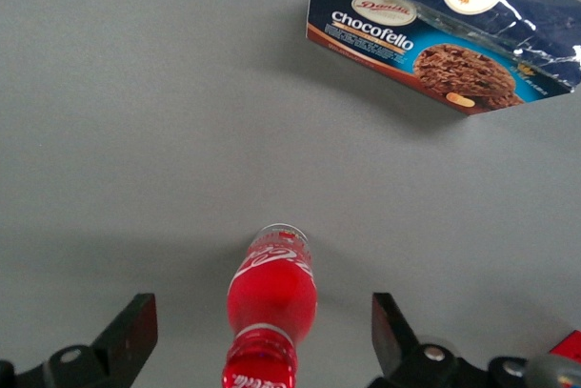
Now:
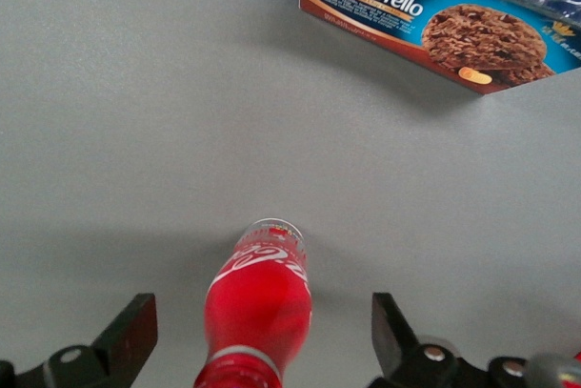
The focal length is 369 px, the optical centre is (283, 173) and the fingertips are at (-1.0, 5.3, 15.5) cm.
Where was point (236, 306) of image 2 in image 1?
[256, 296]
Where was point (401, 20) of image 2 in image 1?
[395, 53]
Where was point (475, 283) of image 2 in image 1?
[462, 283]
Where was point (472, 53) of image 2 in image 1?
[457, 82]
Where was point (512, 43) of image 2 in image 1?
[488, 76]
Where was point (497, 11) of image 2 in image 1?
[474, 51]
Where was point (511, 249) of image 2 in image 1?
[494, 253]
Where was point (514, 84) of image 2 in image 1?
[494, 108]
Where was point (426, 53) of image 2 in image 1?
[417, 80]
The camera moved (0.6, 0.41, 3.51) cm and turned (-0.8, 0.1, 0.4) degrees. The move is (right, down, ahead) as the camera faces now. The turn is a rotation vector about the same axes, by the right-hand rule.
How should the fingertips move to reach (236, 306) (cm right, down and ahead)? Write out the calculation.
Match in image 1: (256, 296)
Lens distortion: small
Corrected for the turn = (256, 296) rotated by (0.8, -0.1, -0.4) degrees = (256, 291)
Shift in x = 256 - 236 = 20 px
Pixels from centre = 256 - 283 = -27 px
Depth = (focal length × move right - pixels from centre × move ahead) / shift = (369 × 0.6 - (-27) × 3.51) / 20 = (221.4 - (-94.77)) / 20 = 316.17 / 20 = 15.8 cm
Right of the camera = (x - centre x) × depth / focal length = (236 - 283) × 15.8 / 369 = -2.0 cm
Down from the camera = (y - centre y) × depth / focal length = (306 - 173) × 15.8 / 369 = 5.7 cm
Offset = (right, down, depth) - fingertips = (-2.0, 5.7, 15.8) - (-1.0, 5.3, 15.5) = (-1.0, 0.4, 0.3) cm
If I closed now, would that point be between the fingertips? yes
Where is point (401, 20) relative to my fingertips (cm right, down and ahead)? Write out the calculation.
Match in image 1: (395, 53)
Lens distortion: small
Corrected for the turn = (395, 53) rotated by (0.8, -0.1, -0.4) degrees = (394, 47)
Shift in y = 47 - 20 = 27 px
Pixels from centre = 47 - 173 = -126 px
Depth = (focal length × move down - pixels from centre × move ahead) / shift = (369 × 0.41 - (-126) × 3.51) / 27 = (151.29 - (-442.26)) / 27 = 593.55 / 27 = 22.0 cm
Right of the camera = (x - centre x) × depth / focal length = (401 - 283) × 22.0 / 369 = 7.0 cm
Down from the camera = (y - centre y) × depth / focal length = (20 - 173) × 22.0 / 369 = -9.1 cm
Offset = (right, down, depth) - fingertips = (7.0, -9.1, 22.0) - (-1.0, 5.3, 15.5) = (8.0, -14.4, 6.5) cm
If I closed now, would that point be between the fingertips? no
